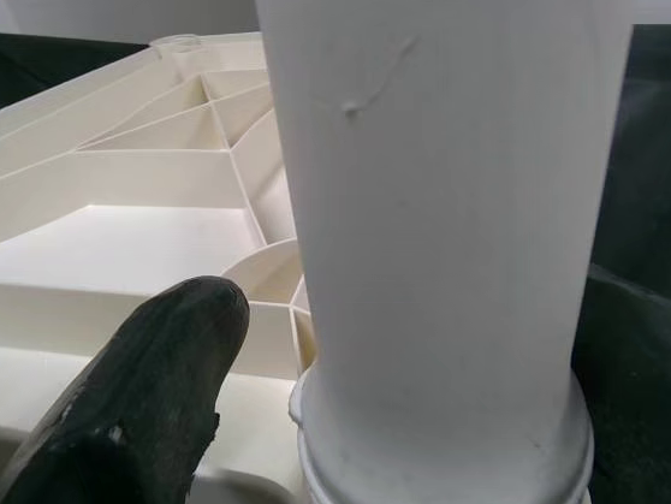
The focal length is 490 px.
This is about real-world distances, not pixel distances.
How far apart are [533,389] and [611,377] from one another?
1.6cm

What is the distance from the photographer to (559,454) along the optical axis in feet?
0.217

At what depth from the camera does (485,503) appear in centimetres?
6.3

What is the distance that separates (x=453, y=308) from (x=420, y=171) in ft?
0.052

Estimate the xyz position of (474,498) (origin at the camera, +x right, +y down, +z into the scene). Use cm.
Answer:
(1.8, 3.2, 6.3)

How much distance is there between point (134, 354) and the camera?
67mm

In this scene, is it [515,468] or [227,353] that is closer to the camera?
[515,468]

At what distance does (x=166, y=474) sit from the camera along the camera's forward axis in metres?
0.066

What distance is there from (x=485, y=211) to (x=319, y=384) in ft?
0.120

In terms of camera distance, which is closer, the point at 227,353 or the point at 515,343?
the point at 515,343

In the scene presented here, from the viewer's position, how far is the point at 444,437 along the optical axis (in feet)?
0.206

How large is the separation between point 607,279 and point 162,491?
0.233 feet

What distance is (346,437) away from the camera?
69mm

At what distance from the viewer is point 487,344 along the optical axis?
5.6 centimetres

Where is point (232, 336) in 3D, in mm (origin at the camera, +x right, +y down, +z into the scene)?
(-18, 15, 88)

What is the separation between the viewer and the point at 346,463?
0.230 ft

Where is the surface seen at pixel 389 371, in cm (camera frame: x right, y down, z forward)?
(0.7, 1.5, 6.1)

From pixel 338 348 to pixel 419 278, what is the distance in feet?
0.052

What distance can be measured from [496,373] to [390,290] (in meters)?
0.016

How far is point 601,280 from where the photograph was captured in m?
0.073
